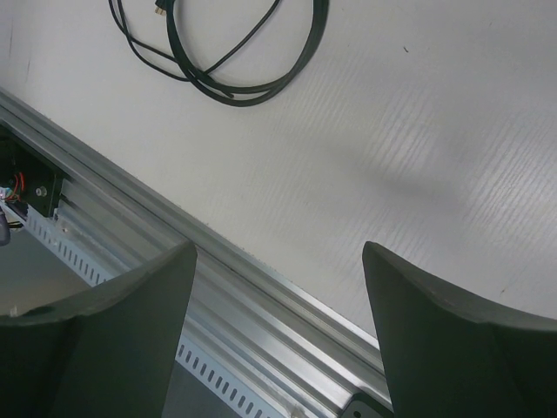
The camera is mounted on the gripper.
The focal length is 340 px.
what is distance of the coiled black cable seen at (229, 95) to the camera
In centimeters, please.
29.6
